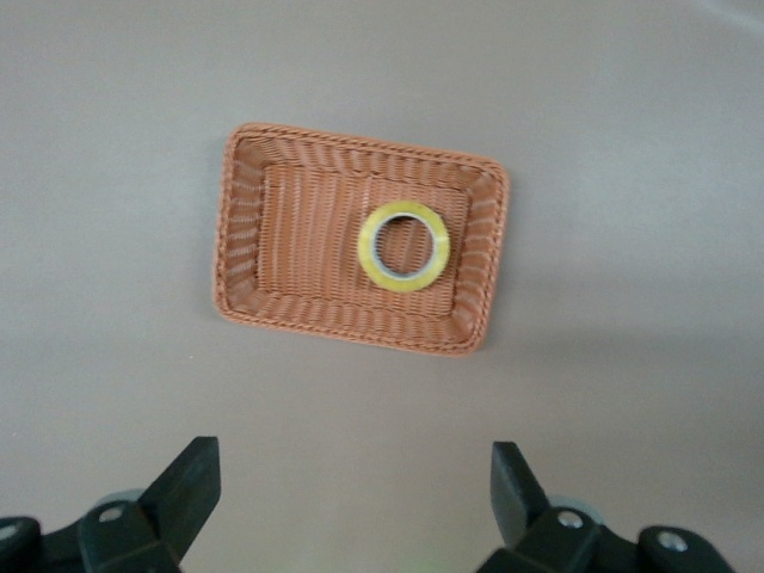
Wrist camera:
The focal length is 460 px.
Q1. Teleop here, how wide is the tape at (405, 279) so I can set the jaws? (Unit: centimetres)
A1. 11.5

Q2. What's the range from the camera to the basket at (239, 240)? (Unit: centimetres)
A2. 59.1

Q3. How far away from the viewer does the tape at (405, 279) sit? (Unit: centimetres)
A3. 58.0

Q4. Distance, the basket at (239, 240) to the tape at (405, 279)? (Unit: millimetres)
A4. 218

